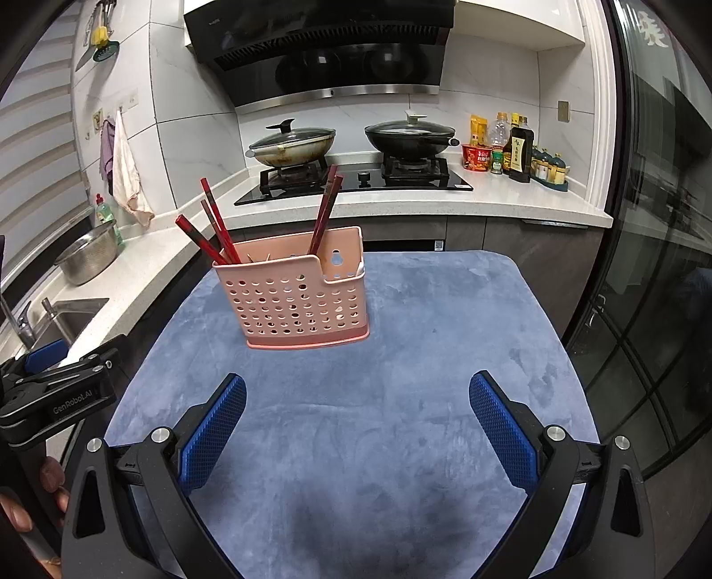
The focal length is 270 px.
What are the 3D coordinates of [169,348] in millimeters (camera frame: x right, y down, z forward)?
(-329, 85, 396)

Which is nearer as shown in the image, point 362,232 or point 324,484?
point 324,484

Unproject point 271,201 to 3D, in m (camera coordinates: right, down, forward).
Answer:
(-0.263, -0.302, 0.779)

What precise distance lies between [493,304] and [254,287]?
0.367 m

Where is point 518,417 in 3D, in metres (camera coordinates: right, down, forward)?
(0.050, 0.037, 0.069)

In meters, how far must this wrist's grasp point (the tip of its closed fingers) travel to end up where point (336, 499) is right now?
0.187

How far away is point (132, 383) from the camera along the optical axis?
1.102 feet

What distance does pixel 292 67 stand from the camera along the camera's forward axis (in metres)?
0.768

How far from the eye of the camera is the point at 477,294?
0.447m

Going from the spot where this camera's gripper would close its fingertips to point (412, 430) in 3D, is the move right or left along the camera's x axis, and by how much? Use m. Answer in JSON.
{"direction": "right", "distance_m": 0.060}

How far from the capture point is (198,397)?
0.322 meters

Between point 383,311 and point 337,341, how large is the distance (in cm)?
9.1

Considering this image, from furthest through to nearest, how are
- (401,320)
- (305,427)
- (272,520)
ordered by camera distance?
(401,320), (305,427), (272,520)

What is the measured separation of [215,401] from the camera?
0.265 feet

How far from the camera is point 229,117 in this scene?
0.936 meters

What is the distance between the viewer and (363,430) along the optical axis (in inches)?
11.11

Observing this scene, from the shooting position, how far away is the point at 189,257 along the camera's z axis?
2.009 ft

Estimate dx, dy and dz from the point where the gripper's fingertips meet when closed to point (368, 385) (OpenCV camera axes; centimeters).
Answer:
(1.3, 6.9, 20.0)

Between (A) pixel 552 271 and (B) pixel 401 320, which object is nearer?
(B) pixel 401 320

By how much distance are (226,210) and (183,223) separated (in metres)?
0.613

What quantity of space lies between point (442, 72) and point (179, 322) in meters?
1.309

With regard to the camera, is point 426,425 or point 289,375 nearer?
point 426,425

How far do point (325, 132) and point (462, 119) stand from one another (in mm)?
636

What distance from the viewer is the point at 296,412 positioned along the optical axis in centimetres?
30.5

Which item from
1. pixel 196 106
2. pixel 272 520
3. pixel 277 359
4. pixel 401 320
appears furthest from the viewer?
pixel 196 106

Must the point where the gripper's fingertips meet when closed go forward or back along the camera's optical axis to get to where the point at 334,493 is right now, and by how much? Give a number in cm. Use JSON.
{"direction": "forward", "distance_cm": 9.7}

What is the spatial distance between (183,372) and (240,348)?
0.348ft
